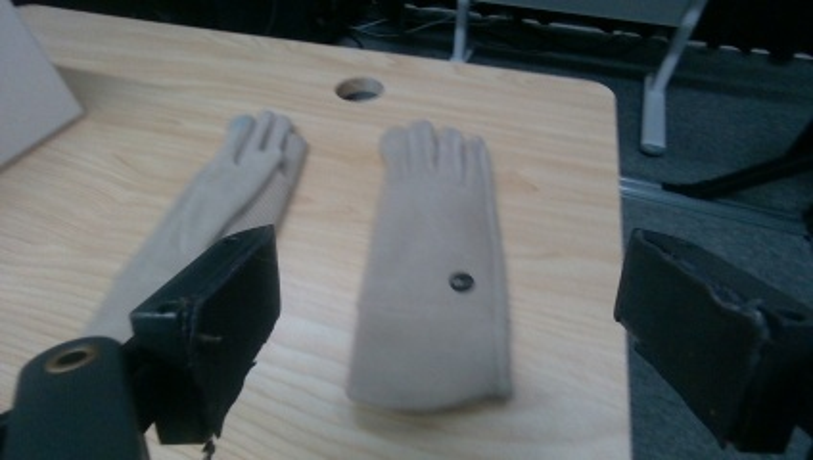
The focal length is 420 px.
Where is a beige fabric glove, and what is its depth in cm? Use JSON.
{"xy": [430, 365], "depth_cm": 21.4}
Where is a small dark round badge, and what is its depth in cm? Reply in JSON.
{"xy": [461, 282], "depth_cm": 24.8}
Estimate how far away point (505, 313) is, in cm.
24.2
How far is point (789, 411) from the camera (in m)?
0.062
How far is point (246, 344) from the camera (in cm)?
7.8
